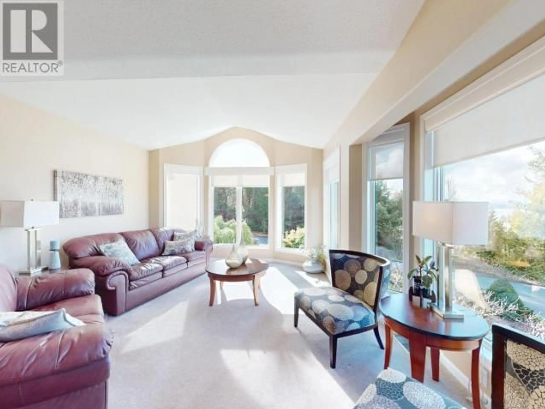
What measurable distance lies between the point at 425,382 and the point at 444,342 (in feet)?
2.32

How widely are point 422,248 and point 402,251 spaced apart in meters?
0.32

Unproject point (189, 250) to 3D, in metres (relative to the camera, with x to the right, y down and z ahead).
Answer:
(-1.58, 0.88, 4.85)

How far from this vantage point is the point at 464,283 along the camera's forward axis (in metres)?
2.20

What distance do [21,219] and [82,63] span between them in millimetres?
1907

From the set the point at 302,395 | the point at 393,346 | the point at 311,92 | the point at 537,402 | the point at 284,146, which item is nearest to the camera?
the point at 537,402

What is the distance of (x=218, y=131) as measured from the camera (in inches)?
241

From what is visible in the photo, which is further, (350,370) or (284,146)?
(284,146)

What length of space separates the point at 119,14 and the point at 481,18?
78.0 inches

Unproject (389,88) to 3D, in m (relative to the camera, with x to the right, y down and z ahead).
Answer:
(0.97, -0.96, 2.11)

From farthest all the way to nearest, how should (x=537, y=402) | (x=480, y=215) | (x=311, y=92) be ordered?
1. (x=311, y=92)
2. (x=480, y=215)
3. (x=537, y=402)

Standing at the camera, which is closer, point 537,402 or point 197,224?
point 537,402

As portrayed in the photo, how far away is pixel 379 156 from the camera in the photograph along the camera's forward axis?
3.30 meters

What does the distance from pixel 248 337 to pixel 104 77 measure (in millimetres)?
2838

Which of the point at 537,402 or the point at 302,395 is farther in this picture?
the point at 302,395

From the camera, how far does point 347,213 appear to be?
11.4 ft

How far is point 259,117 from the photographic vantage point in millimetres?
4413

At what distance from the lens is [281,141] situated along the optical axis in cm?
611

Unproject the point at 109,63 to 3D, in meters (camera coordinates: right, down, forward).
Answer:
(-1.29, -1.12, 2.03)

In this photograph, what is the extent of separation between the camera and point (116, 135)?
4.64 metres

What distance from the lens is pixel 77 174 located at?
3.90 meters

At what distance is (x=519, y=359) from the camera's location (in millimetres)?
1032

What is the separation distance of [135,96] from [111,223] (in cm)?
240
